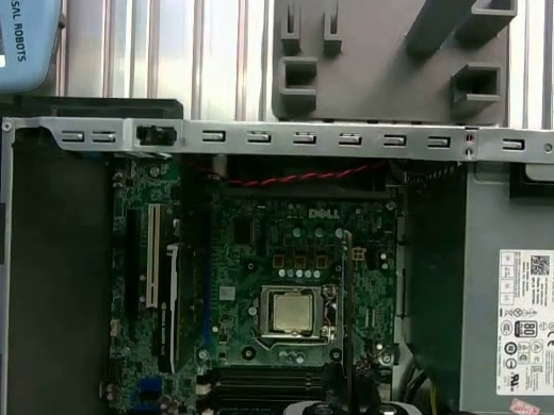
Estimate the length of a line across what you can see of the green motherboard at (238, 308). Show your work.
Real size ≈ 24.1 cm
Edge pixels: (111, 303), (393, 316)
Apparent size = √((393 − 111)² + (316 − 303)²) = 282 px
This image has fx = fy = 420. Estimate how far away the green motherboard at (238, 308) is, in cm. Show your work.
Distance = focal length × real size / apparent size = 420 × 24.1 / 282 = 35.9 cm
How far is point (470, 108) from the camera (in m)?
0.35
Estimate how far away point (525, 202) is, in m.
0.22
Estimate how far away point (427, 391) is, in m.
0.37
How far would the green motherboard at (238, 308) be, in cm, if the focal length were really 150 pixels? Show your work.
Distance = focal length × real size / apparent size = 150 × 24.1 / 282 = 12.8 cm
